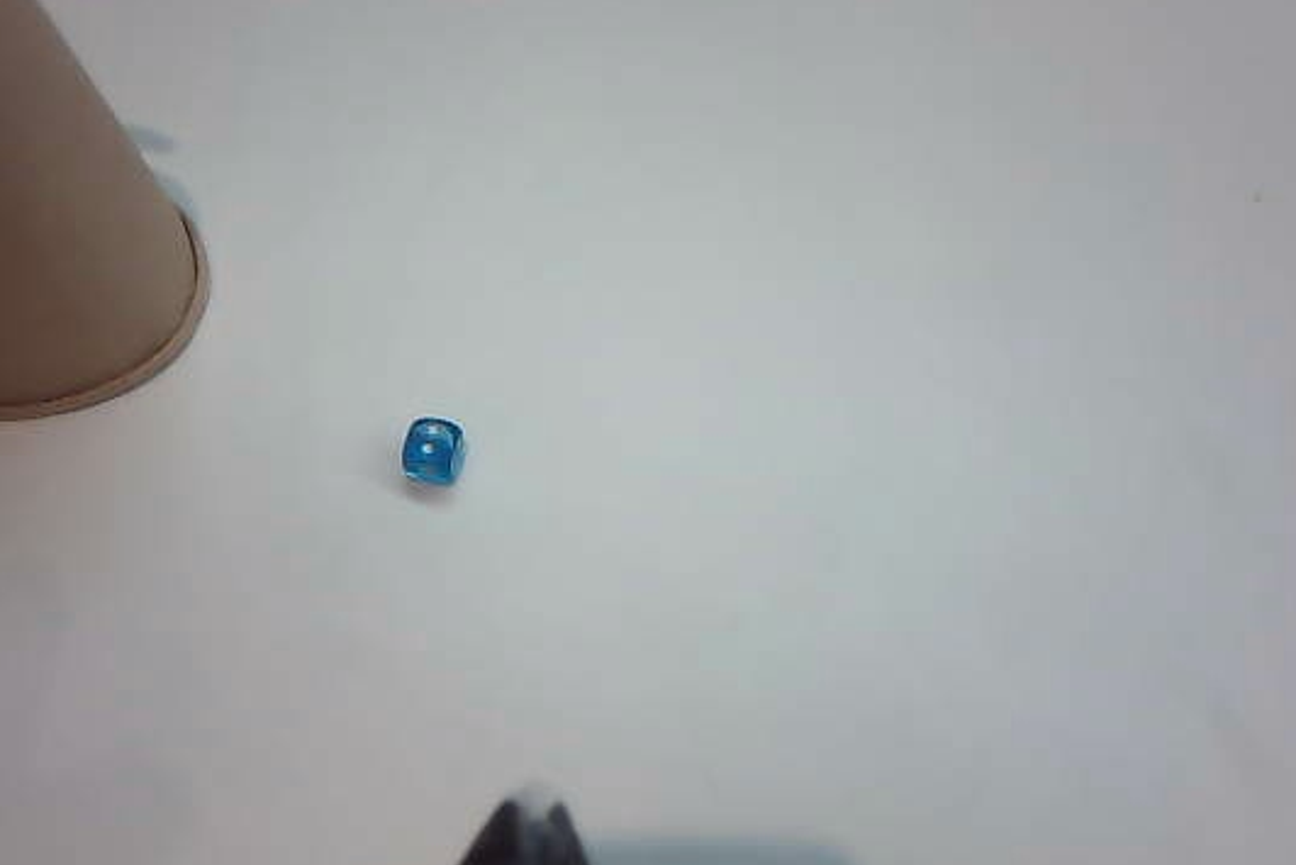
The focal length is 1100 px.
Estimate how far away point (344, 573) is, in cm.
24.7
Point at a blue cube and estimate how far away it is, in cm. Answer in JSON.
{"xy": [434, 451], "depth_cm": 24.9}
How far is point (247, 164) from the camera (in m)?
0.303
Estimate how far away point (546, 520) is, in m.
0.256
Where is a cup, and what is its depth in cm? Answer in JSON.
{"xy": [1, 208], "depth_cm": 21.6}
